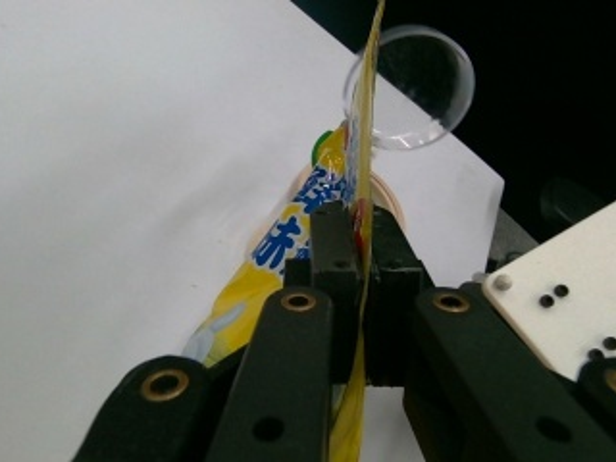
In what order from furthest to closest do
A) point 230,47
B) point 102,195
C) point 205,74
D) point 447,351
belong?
point 230,47, point 205,74, point 102,195, point 447,351

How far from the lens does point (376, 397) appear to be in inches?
12.32

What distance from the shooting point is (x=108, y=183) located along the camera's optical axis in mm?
295

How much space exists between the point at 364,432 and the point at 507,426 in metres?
0.275

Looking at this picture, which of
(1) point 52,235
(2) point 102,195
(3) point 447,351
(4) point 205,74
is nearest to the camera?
(3) point 447,351

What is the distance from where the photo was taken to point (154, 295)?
0.273 m

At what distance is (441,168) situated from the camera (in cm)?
50.4

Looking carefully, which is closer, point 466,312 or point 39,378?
point 466,312

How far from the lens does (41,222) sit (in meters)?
0.261

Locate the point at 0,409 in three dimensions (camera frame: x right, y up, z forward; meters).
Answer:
(-0.155, -0.090, 0.208)

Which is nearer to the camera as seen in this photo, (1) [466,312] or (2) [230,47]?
(1) [466,312]

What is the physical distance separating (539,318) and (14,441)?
0.803 ft

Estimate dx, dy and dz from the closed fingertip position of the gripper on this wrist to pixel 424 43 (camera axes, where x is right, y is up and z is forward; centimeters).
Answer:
(5.9, 11.2, 13.1)

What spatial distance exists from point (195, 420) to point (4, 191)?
0.275 meters

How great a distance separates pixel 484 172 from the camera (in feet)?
1.788

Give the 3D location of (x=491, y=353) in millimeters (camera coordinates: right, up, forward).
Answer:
(27, -18, 61)

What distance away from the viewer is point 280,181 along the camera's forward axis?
0.374 m

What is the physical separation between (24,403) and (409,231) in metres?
0.336

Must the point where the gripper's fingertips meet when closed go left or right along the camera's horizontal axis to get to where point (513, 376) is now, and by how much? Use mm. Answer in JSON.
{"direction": "right", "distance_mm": 19}

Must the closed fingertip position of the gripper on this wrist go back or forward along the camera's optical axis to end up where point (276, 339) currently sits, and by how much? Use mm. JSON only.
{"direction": "back", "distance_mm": 47}

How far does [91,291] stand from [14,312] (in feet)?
0.132

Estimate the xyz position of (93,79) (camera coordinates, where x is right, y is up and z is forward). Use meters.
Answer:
(-0.172, 0.121, 0.333)

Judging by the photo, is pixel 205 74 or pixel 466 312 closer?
pixel 466 312

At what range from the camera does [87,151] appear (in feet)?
0.984

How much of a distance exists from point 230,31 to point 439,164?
11.14 inches

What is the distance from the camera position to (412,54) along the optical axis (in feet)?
0.819

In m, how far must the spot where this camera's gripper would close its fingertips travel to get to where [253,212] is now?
0.238
